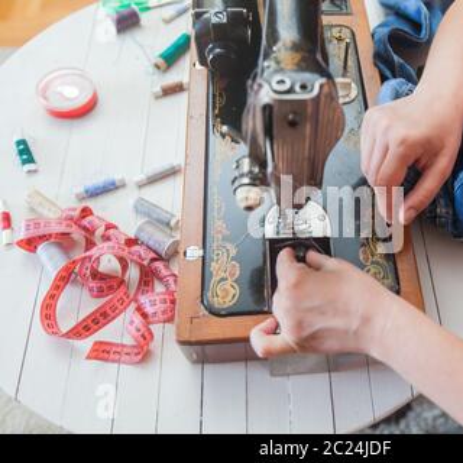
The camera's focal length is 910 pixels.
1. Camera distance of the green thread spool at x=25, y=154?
Approx. 1146 millimetres
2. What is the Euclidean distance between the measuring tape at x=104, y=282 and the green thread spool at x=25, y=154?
Approx. 217 millimetres
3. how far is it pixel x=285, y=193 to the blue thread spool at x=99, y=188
Approx. 306 millimetres
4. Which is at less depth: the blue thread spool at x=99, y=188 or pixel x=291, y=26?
Pixel x=291, y=26
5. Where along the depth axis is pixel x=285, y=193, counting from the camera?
Approx. 948 millimetres
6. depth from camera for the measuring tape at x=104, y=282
Approx. 1060 millimetres
